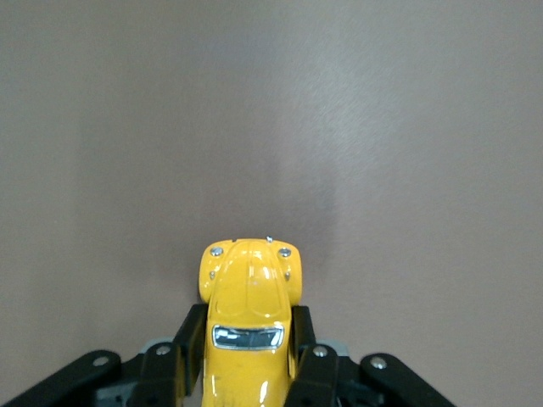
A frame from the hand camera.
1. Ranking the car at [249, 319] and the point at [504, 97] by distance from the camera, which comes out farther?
The point at [504, 97]
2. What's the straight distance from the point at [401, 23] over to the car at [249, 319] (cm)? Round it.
18 centimeters
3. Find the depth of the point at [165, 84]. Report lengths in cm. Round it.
18 centimeters
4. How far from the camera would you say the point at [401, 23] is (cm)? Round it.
18 centimeters
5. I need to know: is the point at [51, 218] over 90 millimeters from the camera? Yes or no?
Yes
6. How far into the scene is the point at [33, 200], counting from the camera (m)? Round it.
0.17 meters
